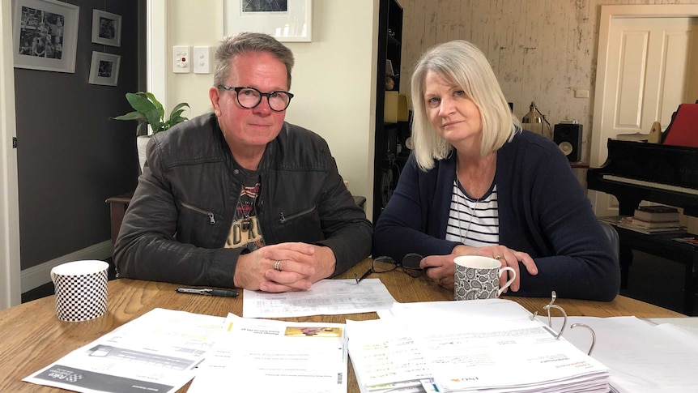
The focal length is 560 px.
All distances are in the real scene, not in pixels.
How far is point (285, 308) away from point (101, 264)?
0.36 meters

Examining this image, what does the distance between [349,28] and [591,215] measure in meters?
1.43

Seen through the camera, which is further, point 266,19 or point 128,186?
point 128,186

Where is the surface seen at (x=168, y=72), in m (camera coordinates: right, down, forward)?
(-0.82, -0.56, 2.53)

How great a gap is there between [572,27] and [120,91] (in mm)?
4157

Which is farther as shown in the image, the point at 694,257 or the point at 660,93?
the point at 660,93

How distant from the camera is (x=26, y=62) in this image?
133 inches

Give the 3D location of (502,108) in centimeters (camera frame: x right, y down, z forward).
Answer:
(43, -25, 156)

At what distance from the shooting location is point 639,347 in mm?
914

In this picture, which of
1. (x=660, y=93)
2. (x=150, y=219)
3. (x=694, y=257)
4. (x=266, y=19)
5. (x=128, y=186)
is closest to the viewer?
(x=150, y=219)

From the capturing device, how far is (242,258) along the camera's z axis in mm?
1246

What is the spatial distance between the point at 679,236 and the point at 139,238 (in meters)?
3.13

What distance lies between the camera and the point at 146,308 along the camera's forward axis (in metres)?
1.10

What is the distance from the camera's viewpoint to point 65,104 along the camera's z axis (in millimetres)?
3768

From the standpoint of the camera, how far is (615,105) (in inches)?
215

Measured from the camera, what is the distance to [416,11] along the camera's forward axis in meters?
5.50

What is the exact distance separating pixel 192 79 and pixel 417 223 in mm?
1407

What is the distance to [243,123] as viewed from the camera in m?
1.48

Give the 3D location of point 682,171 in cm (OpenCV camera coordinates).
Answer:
(207, -16, 346)

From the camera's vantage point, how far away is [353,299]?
3.82 feet

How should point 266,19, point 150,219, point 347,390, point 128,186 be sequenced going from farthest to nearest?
point 128,186 → point 266,19 → point 150,219 → point 347,390

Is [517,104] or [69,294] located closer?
[69,294]

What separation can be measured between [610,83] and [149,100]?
4.59 m
